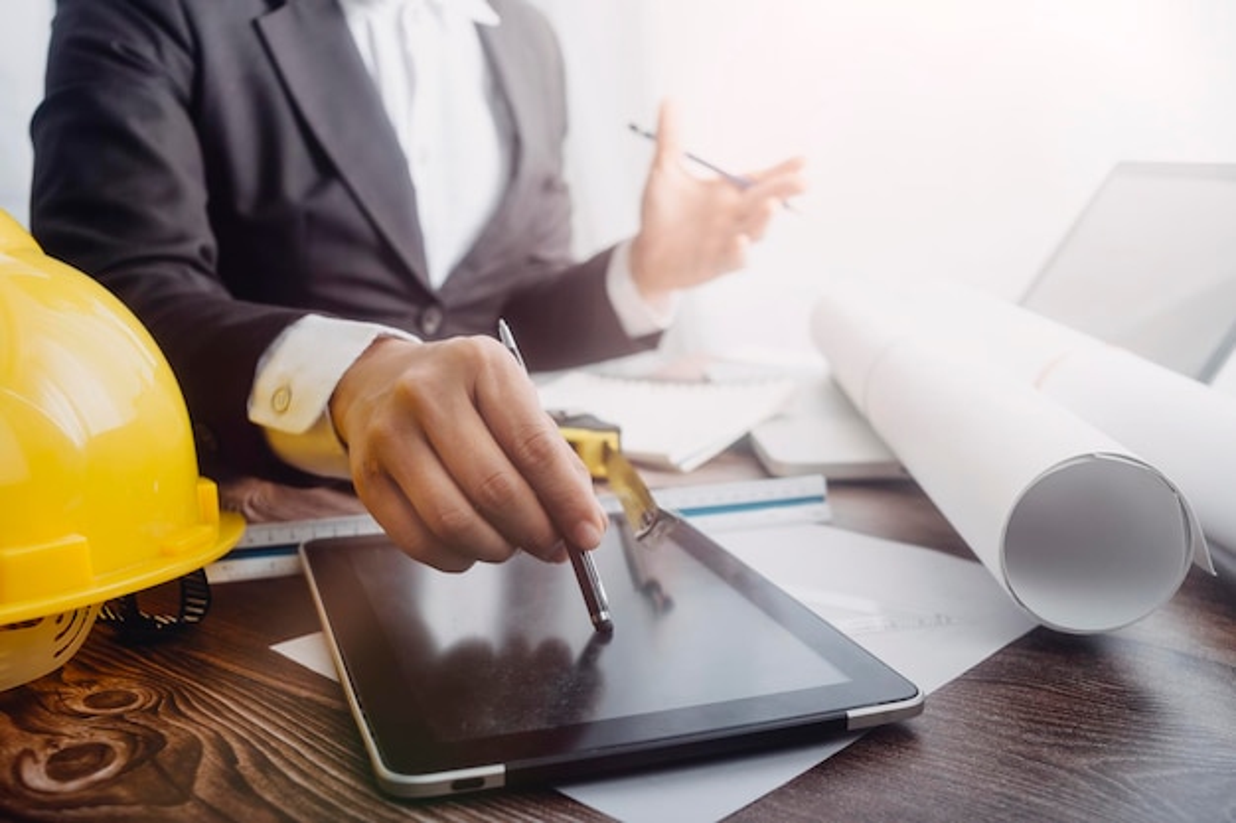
Which of the black stylus pen @ (577,557) and the metal ruler @ (680,500) is at the front, depth-wise?

The black stylus pen is nearer.

How long is the metal ruler @ (680,500) in meters? A rough figure will do.

Best guess, 0.29 meters.

Identify whichever of the notebook @ (670,411) and the digital tablet @ (573,677) lies farther from the camera.

Probably the notebook.

dist the digital tablet @ (573,677) to the notebook @ (670,411) in meters? A rough figure will do.

Close to 0.34 meters.

The black stylus pen @ (577,557) from the metal ruler @ (680,500), distance in meters? A rough figure will do.

Looks like 0.16 meters.

